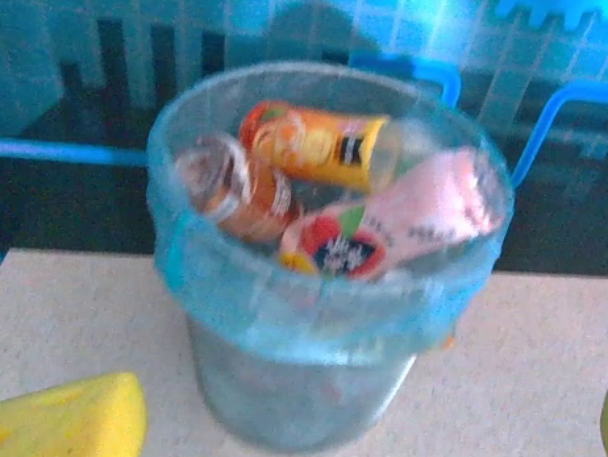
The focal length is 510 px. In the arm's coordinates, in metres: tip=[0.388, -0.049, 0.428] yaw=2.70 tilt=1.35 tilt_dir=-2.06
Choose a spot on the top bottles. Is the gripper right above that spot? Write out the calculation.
Top bottles: pixel (338, 152)
Where the gripper would land: below the picture
Error right in the picture ≈ 0.003 m
Error up in the picture ≈ 0.282 m
Picture right, in the arm's axes = (cos(yaw), sin(yaw)) = (cos(2.70), sin(2.70)) = (-0.904, 0.427)
Picture up, in the arm's axes = (-sin(yaw), cos(yaw)) = (-0.427, -0.904)
Move = error right · picture right + error up · picture up = 0.003 · (-0.904, 0.427) + 0.282 · (-0.427, -0.904) = (-0.123, -0.254) m
Target = tip + move = (0.388, -0.049) + (-0.123, -0.254) = (0.265, -0.303) m
Length of the move = √((-0.123)² + (-0.254)²) = 0.282 m
Lined up (within 0.02 m)? 0.282 ≥ 0.02, so no
